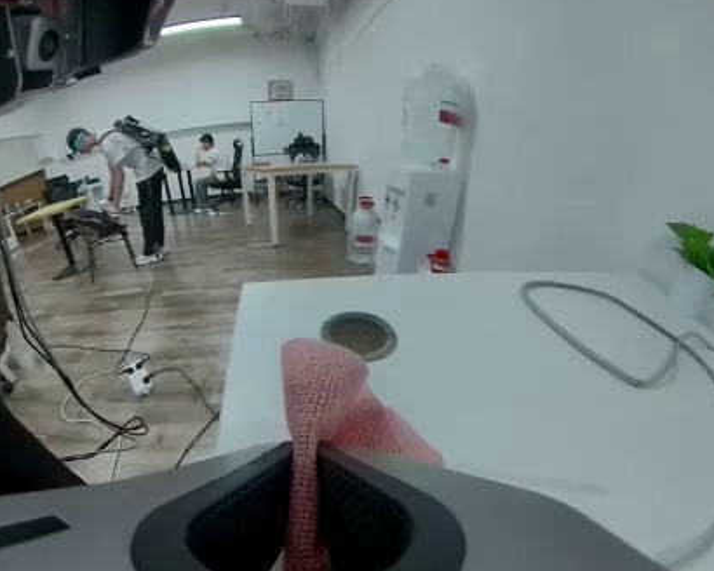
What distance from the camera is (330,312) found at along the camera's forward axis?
26.4cm

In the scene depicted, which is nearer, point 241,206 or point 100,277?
point 100,277

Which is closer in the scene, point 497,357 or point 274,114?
point 497,357

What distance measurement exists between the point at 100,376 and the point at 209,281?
110.6 centimetres

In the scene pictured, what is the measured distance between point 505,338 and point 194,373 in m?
1.331

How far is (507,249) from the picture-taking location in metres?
1.033

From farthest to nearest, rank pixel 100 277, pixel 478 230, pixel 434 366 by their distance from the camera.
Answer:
pixel 100 277, pixel 478 230, pixel 434 366

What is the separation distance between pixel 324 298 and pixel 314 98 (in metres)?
5.156

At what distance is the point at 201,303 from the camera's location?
1637 millimetres

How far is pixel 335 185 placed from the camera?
3.914 metres

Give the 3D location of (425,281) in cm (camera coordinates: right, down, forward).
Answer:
(8.9, -0.6, 34.4)

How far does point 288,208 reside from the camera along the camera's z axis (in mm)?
3990

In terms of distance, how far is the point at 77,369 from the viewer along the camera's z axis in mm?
953

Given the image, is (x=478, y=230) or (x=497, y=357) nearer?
(x=497, y=357)

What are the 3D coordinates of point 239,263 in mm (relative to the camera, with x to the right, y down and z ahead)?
(-1048, -211, 2229)

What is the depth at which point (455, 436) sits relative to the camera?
0.511ft

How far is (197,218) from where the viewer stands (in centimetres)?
345.9

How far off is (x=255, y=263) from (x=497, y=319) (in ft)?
7.311

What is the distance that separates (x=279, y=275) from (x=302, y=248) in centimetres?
61.7

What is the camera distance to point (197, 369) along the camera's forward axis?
3.708 feet

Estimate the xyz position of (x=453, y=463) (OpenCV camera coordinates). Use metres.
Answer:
(0.062, 0.105, 0.137)

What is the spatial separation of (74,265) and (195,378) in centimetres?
270.2

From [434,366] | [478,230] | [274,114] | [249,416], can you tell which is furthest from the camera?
[274,114]
